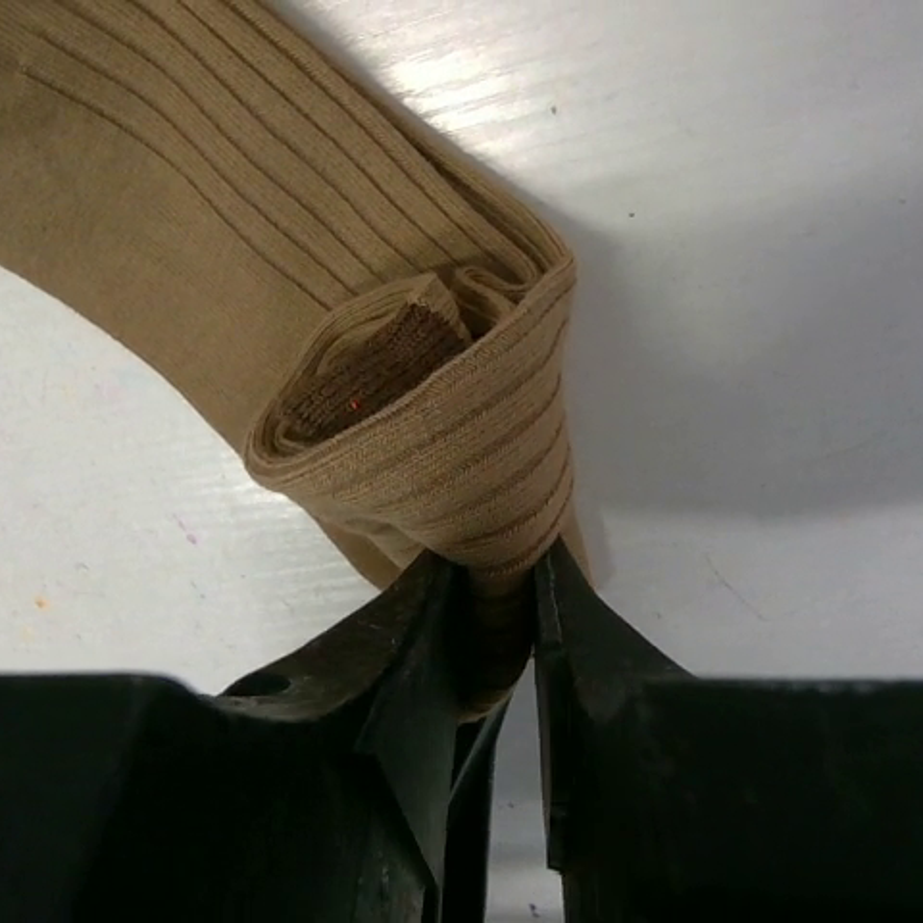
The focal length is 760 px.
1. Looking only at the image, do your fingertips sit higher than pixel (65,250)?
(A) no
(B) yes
A
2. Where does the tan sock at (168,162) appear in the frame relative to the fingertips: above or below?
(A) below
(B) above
B
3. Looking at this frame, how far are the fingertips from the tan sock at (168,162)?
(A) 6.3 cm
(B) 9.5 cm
B
